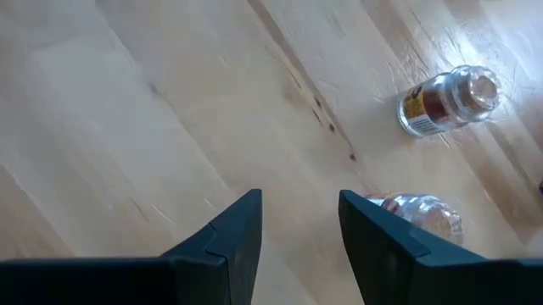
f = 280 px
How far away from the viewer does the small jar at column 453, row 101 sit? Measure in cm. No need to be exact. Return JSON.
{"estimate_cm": 18}
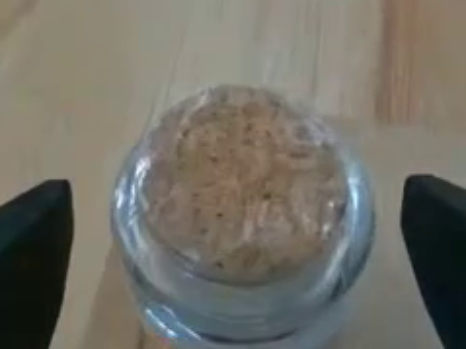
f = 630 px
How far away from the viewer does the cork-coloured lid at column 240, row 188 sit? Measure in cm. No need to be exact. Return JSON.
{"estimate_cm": 8}
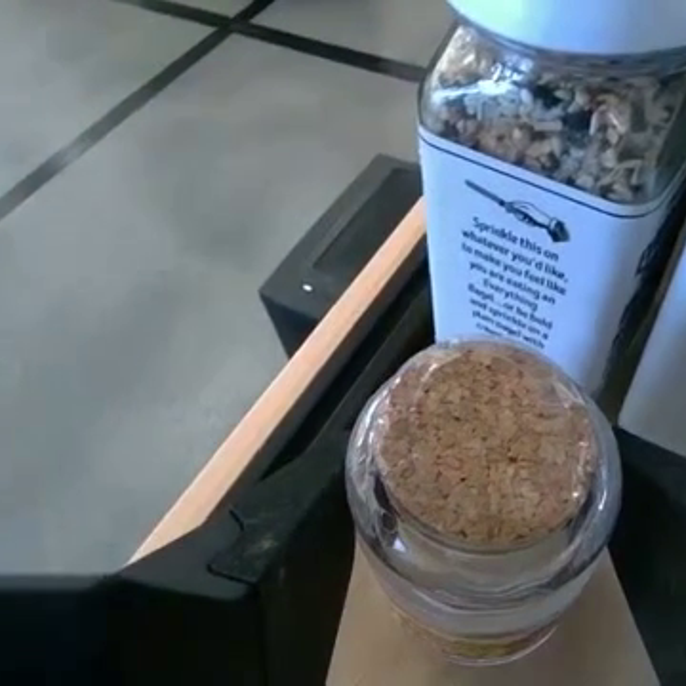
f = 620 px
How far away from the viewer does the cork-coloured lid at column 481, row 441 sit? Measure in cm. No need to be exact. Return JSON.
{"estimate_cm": 9}
